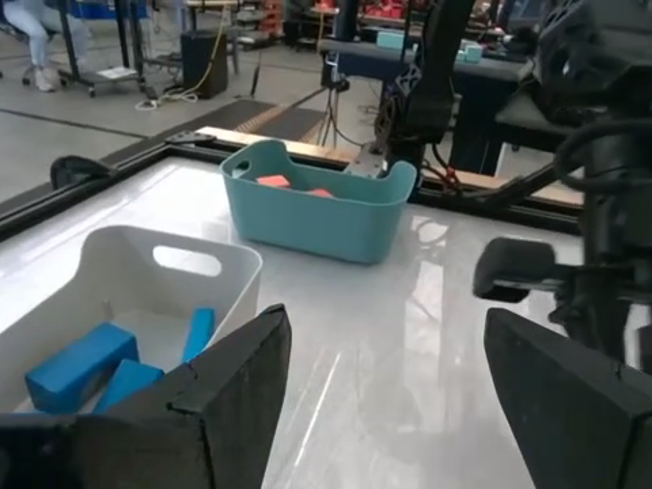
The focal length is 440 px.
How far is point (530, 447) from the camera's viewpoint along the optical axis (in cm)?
8.3

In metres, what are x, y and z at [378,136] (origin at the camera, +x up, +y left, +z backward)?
(0.153, -0.075, -0.624)

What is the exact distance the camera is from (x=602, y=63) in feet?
0.90

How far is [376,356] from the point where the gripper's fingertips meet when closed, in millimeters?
279

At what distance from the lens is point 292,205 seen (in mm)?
465

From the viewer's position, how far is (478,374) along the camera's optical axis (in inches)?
14.39

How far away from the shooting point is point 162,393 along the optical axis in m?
0.07

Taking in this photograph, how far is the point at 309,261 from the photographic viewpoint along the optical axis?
19.47 inches

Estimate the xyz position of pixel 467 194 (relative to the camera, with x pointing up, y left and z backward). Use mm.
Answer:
(72, -206, -628)

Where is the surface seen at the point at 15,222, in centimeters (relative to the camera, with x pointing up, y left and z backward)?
(2.5, 34.4, -50.5)

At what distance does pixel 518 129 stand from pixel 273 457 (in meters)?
0.84

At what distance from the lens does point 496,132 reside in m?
0.94

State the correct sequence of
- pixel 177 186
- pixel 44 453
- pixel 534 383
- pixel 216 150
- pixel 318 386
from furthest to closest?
pixel 216 150
pixel 177 186
pixel 318 386
pixel 534 383
pixel 44 453

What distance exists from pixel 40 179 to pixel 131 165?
2334mm

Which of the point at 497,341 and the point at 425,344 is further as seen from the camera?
the point at 425,344

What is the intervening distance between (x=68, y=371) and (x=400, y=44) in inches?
38.48

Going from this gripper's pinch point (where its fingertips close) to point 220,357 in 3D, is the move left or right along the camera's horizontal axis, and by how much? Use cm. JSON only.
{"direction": "left", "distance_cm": 3.4}

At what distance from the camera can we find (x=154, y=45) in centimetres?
485.3

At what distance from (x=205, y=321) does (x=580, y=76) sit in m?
0.32

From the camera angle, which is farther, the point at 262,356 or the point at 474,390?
the point at 474,390

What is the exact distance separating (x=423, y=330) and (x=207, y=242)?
0.21m

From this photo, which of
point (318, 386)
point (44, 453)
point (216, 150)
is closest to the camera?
point (44, 453)

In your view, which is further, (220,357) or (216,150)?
(216,150)

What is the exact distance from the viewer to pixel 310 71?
16.094 feet

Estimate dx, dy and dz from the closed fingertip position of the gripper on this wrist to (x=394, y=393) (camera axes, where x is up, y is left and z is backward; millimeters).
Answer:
(-97, -38, -234)

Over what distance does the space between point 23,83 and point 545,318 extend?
521.6cm

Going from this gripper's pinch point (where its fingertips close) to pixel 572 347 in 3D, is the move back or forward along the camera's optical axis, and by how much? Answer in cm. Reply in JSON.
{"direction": "back", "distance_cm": 2.9}
